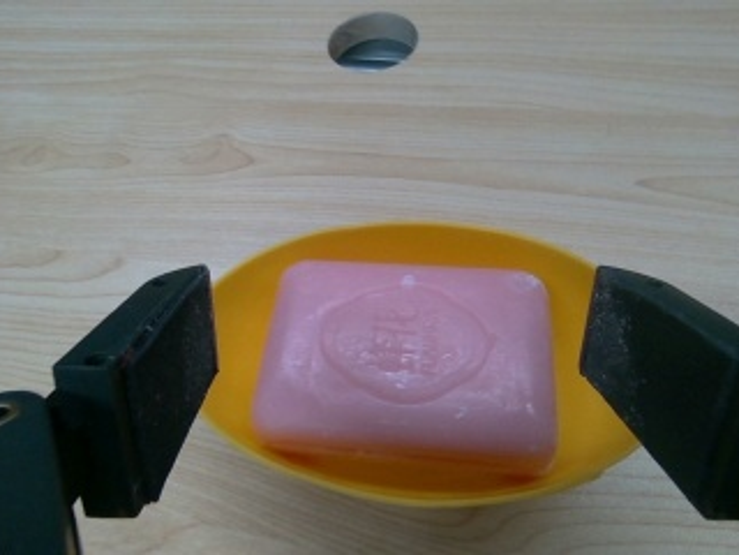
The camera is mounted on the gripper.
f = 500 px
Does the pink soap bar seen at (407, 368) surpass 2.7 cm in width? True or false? True
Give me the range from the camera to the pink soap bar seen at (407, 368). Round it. 13 cm
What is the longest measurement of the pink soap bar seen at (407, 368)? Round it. 7 cm
